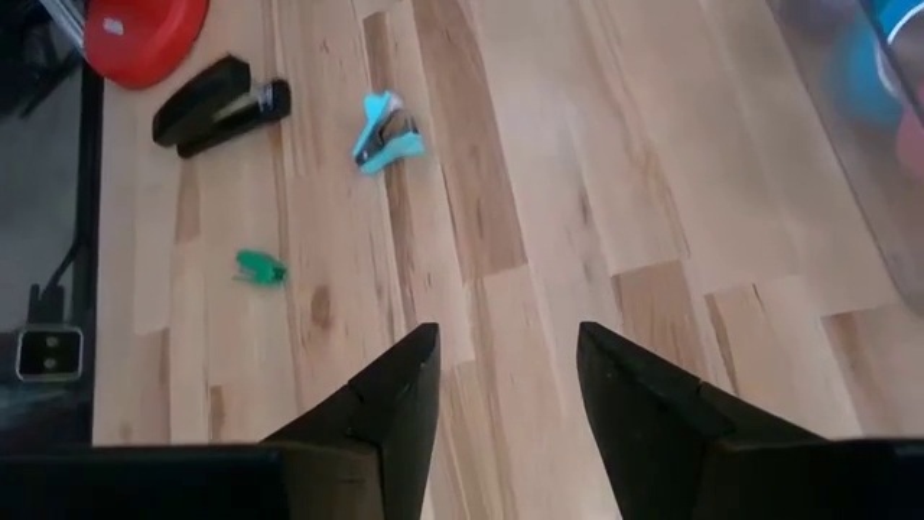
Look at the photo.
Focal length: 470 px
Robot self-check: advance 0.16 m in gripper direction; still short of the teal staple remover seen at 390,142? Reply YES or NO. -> YES
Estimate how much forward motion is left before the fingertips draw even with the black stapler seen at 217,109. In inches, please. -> about 11.5 in
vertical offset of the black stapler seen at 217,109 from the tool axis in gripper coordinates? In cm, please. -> up by 3.8 cm
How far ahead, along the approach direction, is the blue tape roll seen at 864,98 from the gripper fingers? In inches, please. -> about 5.0 in
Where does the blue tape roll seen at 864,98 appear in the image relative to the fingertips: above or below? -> above
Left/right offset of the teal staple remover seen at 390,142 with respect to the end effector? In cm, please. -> left by 6.4 cm
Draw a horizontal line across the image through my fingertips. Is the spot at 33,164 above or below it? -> above
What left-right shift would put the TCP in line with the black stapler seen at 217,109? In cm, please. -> left by 21.1 cm
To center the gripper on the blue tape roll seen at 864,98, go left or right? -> right
